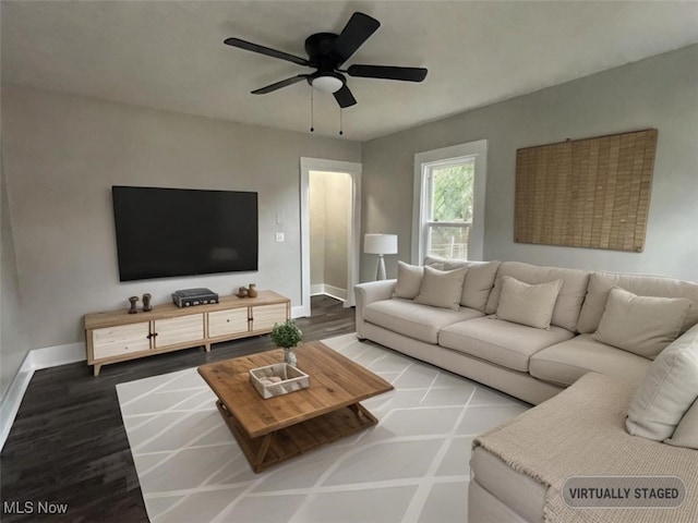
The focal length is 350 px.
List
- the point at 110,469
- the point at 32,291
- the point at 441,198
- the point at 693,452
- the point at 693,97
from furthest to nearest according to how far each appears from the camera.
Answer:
the point at 441,198 → the point at 32,291 → the point at 693,97 → the point at 110,469 → the point at 693,452

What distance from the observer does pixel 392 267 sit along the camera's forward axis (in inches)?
199

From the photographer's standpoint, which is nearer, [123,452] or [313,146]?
[123,452]

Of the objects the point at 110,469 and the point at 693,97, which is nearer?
the point at 110,469

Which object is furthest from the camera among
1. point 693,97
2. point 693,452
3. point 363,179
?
point 363,179

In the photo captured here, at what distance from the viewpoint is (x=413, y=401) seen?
2.63 metres

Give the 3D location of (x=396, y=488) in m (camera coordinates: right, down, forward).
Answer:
(0.24, 1.15, 1.78)

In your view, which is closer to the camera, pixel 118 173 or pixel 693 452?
pixel 693 452

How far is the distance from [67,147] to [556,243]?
468cm

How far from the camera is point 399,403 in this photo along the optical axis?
2598 millimetres

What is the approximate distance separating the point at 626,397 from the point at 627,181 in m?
1.90

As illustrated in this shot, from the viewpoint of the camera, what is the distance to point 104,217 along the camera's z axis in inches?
139

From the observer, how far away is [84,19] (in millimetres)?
2066

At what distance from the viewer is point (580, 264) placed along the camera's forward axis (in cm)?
315

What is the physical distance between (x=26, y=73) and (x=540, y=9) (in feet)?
12.4

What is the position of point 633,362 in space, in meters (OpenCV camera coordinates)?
(1.73, 0.61, 2.14)

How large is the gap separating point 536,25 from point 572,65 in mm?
839

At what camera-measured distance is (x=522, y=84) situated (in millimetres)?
3146

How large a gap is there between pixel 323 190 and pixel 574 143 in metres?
4.11

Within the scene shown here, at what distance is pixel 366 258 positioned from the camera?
5469 millimetres

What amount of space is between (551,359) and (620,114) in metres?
2.08

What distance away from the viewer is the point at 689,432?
1.33 m

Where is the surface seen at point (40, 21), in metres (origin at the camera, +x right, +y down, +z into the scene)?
(-1.82, -1.42, 2.08)
